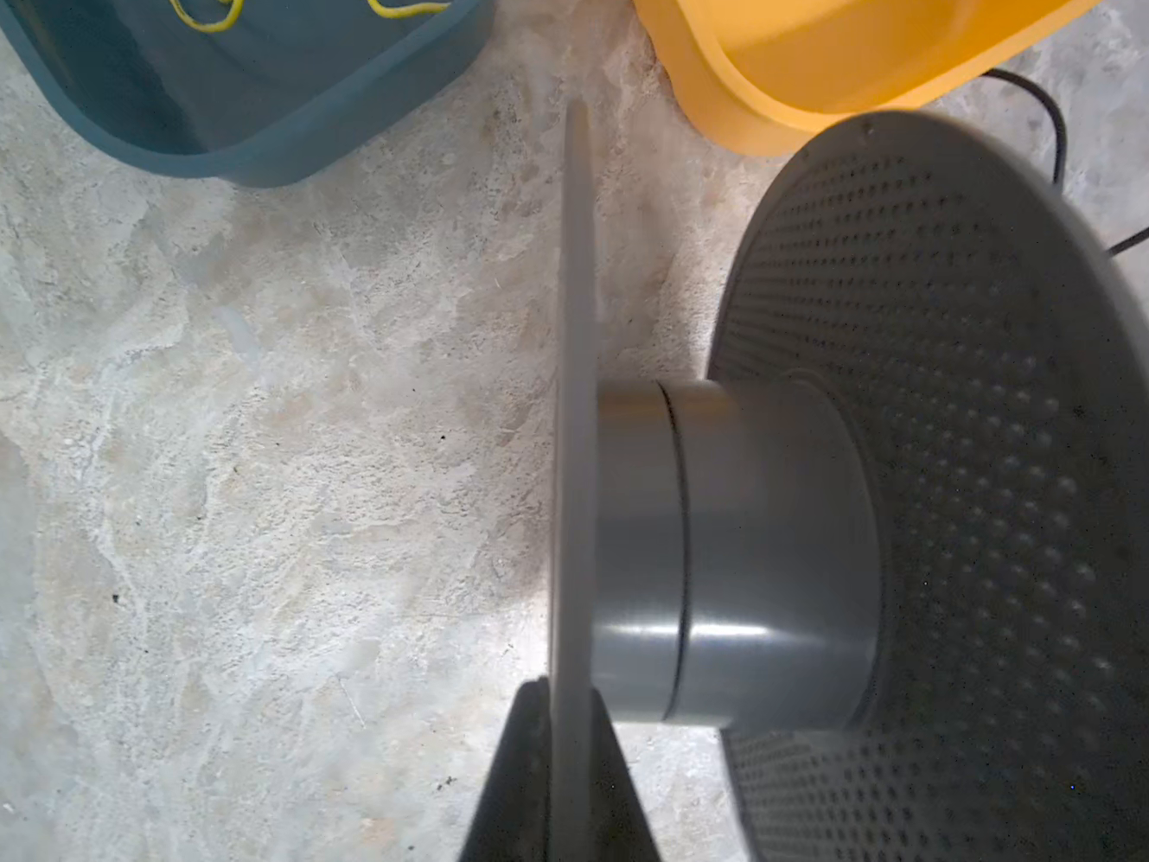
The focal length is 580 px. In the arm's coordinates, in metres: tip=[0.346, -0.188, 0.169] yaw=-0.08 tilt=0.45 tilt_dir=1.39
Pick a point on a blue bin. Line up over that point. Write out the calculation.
Blue bin: at (248, 103)
Where the gripper would land: (521, 494)
Error right in the image ~ -0.112 m
Error up in the image ~ 0.155 m
Image right, in the arm's axes = (cos(yaw), sin(yaw)) = (cos(-0.08), sin(-0.08)) = (0.997, -0.080)
Image up, in the arm's axes = (-sin(yaw), cos(yaw)) = (0.080, 0.997)
Move = error right * image right + error up * image up = -0.112 * (0.997, -0.080) + 0.155 * (0.080, 0.997) = (-0.099, 0.163) m
New position = tip + move = (0.346, -0.188) + (-0.099, 0.163) = (0.247, -0.025) m
Length of the move = sqrt((-0.099)**2 + 0.163**2) = 0.191 m
Lined up before the move (within 0.02 m)? 0.191 >= 0.02, so no
